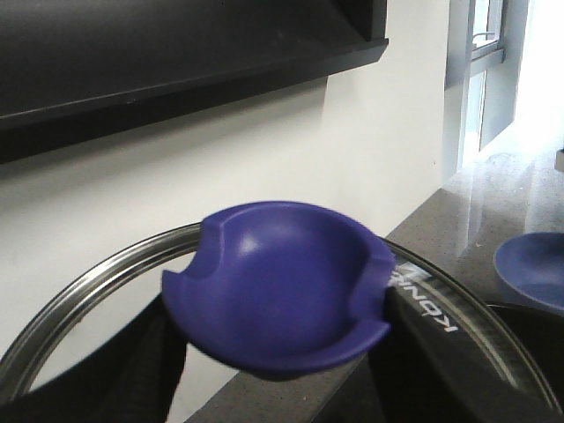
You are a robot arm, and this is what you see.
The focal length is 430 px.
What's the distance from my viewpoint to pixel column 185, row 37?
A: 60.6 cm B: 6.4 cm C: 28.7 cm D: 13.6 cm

C

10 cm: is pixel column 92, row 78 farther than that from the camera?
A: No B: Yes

B

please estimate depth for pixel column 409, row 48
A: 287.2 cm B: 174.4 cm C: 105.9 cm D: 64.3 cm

D

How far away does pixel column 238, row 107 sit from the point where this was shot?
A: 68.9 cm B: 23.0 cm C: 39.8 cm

C

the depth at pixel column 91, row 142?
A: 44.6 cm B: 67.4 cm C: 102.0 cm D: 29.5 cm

D

